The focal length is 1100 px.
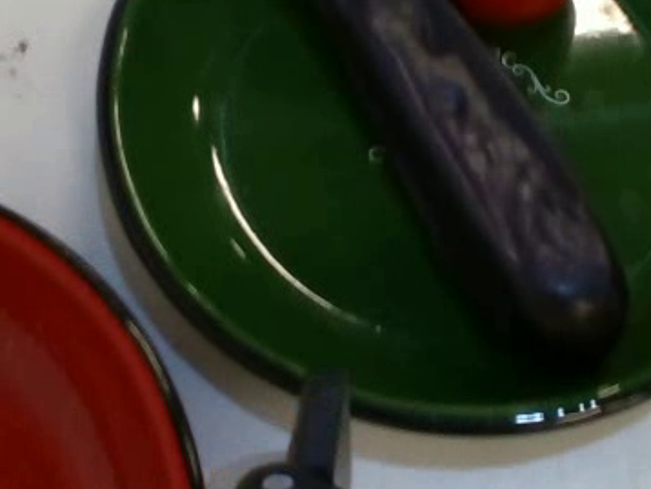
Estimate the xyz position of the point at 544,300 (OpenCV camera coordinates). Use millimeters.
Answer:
(61, 16, 302)

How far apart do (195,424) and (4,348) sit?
6.0 centimetres

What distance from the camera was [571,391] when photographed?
300 mm

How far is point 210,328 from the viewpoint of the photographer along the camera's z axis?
0.310 m

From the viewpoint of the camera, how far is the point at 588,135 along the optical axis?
36.1 centimetres

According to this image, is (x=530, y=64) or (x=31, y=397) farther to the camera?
(x=530, y=64)

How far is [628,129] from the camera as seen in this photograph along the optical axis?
1.186ft

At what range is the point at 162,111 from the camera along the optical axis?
0.350 metres

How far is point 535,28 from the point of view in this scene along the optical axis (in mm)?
378

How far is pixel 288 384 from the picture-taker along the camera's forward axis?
11.90 inches

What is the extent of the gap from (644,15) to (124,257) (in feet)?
0.642

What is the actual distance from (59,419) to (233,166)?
95 mm

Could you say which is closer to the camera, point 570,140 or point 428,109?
point 428,109

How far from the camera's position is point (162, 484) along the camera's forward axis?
293mm

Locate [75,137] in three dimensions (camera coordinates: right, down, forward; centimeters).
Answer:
(-8.3, -3.6, 37.2)

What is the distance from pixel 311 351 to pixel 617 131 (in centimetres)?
13.0

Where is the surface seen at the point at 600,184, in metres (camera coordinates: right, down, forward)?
(0.090, -0.020, 0.354)

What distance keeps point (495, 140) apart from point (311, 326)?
78 mm

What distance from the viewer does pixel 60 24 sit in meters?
0.390

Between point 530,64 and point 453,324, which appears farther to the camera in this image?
point 530,64

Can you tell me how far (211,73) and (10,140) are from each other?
0.230 feet
